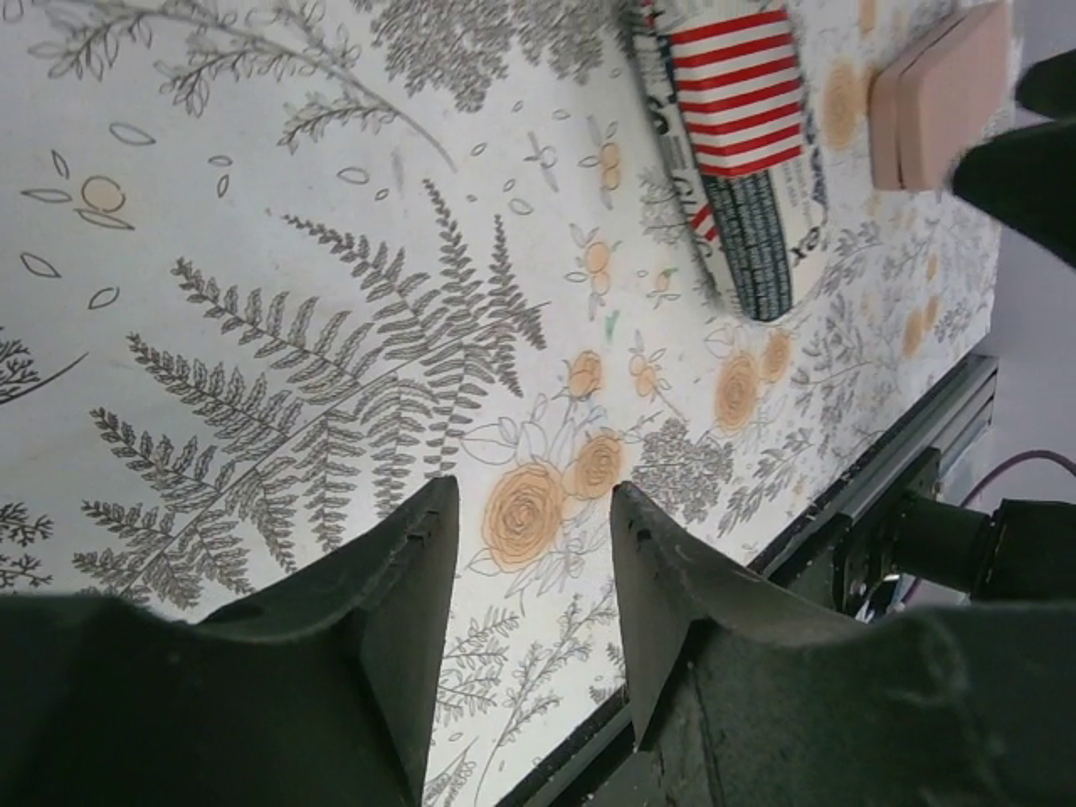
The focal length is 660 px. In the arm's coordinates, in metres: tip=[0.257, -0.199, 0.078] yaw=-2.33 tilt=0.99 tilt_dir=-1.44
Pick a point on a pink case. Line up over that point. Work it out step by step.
Pink case: at (935, 100)
Spot straight below the gripper: (385, 447)
Offset right in the picture ≈ 0.337 m
Offset up in the picture ≈ 0.160 m
Picture right, in the arm's axes = (cos(yaw), sin(yaw)) = (cos(-2.33), sin(-2.33)) = (-0.688, -0.725)
Picture up, in the arm's axes = (-sin(yaw), cos(yaw)) = (0.725, -0.688)
Move = offset right × picture right + offset up × picture up = 0.337 × (-0.688, -0.725) + 0.160 × (0.725, -0.688) = (-0.116, -0.354) m
Target = tip + move = (0.257, -0.199) + (-0.116, -0.354) = (0.141, -0.553) m
Distance to move = √((-0.116)² + (-0.354)²) = 0.373 m
Lined up before moving (within 0.02 m)? 0.373 ≥ 0.02, so no
